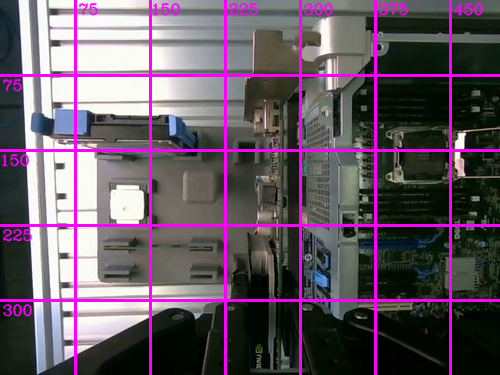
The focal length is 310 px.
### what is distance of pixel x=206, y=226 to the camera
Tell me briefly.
About 40.7 cm.

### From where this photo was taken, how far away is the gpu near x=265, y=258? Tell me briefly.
Close to 14.3 cm.

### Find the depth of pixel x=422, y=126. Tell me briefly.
Close to 39.9 cm.

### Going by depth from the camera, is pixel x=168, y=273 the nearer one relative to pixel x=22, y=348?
Yes.

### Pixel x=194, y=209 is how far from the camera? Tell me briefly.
Approximately 40.5 cm.

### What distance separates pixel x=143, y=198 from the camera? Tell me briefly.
Roughly 38.6 cm.

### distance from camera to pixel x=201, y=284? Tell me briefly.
Looks like 41.2 cm.

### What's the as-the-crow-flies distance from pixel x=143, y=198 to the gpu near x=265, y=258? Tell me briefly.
28.1 cm or so.

